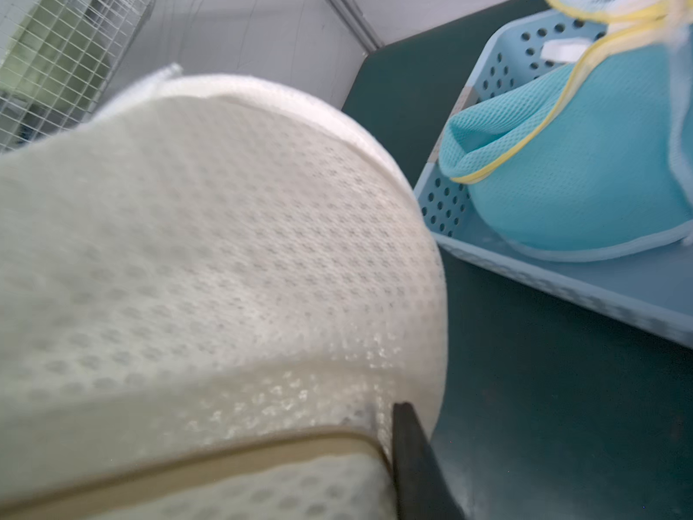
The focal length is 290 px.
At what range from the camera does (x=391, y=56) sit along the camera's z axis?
58.3 cm

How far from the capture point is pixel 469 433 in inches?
9.55

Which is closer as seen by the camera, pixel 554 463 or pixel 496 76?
pixel 554 463

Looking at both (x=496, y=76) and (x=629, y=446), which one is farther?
(x=496, y=76)

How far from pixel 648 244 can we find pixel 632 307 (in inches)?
3.14

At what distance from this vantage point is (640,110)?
0.572ft

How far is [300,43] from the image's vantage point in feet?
1.954

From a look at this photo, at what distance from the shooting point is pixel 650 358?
0.584 feet

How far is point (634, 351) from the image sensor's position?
0.185m

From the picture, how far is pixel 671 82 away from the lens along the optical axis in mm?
163

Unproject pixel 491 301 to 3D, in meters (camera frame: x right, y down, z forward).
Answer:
(0.139, 0.037, 0.267)

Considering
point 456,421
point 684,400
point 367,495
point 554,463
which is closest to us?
point 367,495

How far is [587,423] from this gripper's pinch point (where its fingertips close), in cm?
19.4

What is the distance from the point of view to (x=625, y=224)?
7.64 inches

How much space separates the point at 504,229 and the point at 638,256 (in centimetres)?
9.2

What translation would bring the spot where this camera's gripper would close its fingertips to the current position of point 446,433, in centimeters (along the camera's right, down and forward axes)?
(8.0, 9.6, 15.9)

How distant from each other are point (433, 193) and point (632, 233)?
15.1 centimetres

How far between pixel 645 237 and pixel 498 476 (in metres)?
0.198

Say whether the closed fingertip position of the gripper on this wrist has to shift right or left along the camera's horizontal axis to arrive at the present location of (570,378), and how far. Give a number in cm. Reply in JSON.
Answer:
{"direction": "right", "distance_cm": 15.8}

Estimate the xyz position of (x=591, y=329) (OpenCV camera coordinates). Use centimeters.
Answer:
(18.7, 5.0, 20.6)

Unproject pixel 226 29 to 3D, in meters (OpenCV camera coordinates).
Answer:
(-0.211, -0.382, 0.532)

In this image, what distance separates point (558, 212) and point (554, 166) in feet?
0.110

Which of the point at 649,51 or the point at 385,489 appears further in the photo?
the point at 649,51

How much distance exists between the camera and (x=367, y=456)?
0.212ft

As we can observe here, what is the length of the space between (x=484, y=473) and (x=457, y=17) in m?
0.622

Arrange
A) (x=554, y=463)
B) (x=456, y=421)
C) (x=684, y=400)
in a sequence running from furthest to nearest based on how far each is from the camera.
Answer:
(x=456, y=421) > (x=554, y=463) > (x=684, y=400)

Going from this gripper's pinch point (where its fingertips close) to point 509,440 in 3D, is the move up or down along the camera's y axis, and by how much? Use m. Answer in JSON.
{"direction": "down", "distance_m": 0.083}
